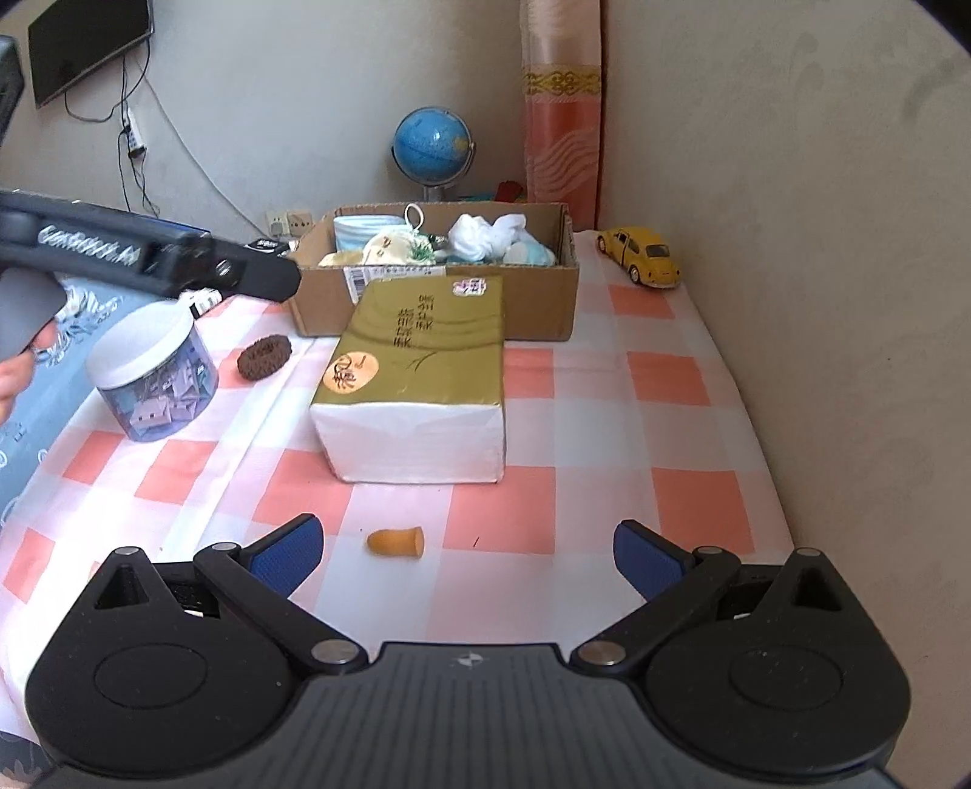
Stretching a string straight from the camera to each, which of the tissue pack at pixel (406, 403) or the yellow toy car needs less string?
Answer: the tissue pack
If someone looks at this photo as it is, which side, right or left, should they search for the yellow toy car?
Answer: right
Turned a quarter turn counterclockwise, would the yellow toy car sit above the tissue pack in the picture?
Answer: yes
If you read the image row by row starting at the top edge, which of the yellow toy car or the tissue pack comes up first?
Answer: the yellow toy car
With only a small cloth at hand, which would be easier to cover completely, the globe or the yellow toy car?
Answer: the yellow toy car
